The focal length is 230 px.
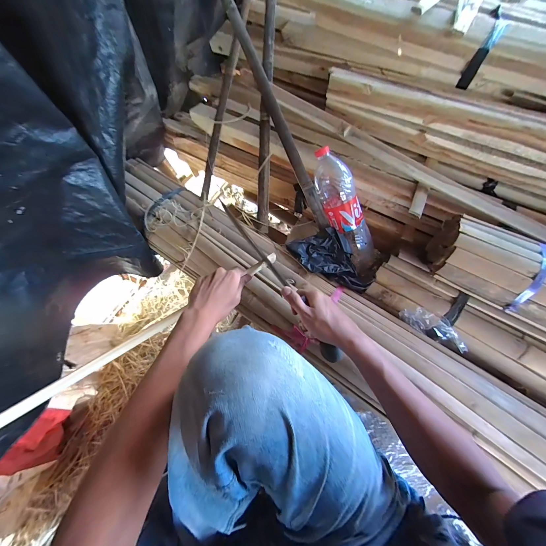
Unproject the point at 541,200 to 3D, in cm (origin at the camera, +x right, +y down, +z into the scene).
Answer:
(61.1, -16.6, 53.5)

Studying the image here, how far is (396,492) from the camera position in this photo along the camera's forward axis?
342 millimetres

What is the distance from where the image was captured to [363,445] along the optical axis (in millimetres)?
287

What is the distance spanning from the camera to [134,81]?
45.4 cm

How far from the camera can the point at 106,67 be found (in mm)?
381

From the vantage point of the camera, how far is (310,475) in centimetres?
23.9

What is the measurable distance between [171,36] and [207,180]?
0.374m

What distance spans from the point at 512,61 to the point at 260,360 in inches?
29.11

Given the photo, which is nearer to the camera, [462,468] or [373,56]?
[462,468]

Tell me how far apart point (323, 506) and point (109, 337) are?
40.67 inches

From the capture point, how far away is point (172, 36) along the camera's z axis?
61.6 centimetres

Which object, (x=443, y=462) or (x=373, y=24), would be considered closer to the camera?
(x=443, y=462)

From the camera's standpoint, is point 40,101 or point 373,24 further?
point 373,24

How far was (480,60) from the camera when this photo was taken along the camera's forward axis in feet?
1.615

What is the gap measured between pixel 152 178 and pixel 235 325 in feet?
1.592

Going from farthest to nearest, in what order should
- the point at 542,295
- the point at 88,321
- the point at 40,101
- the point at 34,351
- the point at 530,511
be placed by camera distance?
the point at 88,321 > the point at 34,351 > the point at 542,295 > the point at 40,101 > the point at 530,511

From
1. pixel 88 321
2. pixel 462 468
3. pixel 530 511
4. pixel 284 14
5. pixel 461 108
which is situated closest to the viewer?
pixel 530 511

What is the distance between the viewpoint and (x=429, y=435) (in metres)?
0.315

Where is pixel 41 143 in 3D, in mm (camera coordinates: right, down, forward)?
(-382, -214, 388)

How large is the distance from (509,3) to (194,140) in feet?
3.068

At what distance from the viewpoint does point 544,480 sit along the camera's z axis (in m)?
0.377

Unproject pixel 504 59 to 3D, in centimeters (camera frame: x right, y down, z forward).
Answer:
(46.3, -42.7, 47.0)

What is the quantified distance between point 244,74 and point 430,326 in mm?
739
